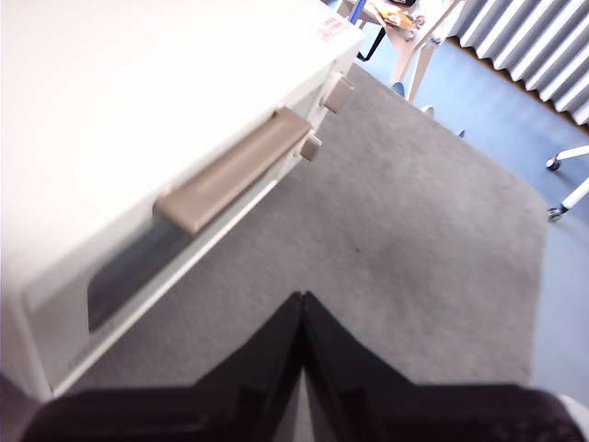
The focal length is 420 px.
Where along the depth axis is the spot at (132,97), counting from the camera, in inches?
Roughly 9.8 in from the viewpoint.
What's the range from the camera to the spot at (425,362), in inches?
Looks like 18.0 in.
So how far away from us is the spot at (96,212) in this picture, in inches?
It's roughly 7.9 in from the lens.
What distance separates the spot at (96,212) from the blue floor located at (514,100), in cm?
Roughly 311.8 cm in a straight line.
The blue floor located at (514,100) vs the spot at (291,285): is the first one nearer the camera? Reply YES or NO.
NO
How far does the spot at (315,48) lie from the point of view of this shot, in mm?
The spot at (315,48) sits about 352 mm away.
